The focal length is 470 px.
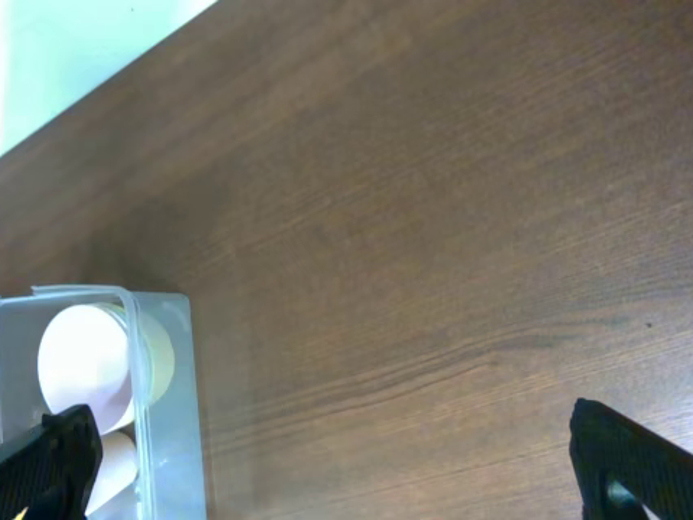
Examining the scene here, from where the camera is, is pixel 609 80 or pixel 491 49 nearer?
pixel 609 80

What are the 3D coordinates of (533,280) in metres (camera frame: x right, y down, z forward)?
(0.146, 0.016, 0.374)

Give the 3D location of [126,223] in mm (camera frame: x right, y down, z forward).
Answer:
(-237, -40, 491)

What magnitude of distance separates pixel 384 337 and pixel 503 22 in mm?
278

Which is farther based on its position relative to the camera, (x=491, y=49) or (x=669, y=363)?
(x=491, y=49)

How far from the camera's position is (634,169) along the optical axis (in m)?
0.356

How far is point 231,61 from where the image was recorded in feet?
1.503

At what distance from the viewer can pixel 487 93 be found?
1.271ft

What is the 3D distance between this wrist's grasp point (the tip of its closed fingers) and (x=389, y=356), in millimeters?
317

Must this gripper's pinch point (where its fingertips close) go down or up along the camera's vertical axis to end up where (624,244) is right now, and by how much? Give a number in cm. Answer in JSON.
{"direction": "up", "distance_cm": 4.6}

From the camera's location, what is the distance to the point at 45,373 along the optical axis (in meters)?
0.425

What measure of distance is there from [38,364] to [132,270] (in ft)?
0.407

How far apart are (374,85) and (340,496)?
0.365 metres

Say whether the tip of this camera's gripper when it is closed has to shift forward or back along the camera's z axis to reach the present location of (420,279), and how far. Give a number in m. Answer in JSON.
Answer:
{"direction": "forward", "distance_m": 0.305}

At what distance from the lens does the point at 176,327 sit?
440 mm

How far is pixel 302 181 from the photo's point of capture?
1.421 feet

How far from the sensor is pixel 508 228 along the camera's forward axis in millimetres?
380

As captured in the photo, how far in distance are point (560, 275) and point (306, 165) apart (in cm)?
23.4

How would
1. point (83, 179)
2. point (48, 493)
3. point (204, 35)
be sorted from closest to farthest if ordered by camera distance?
point (48, 493)
point (204, 35)
point (83, 179)

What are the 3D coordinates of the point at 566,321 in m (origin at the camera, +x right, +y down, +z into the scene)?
(0.168, 0.047, 0.366)

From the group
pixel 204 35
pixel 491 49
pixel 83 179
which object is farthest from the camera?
pixel 83 179

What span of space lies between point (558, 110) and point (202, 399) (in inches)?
16.12

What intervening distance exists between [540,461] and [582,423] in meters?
0.324

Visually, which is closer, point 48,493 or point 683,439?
point 48,493

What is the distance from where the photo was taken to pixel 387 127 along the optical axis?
1.348 ft

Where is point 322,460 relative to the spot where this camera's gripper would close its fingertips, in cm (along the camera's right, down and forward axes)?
(-1.7, 14.5, 32.5)

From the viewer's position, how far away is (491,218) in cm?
38.4
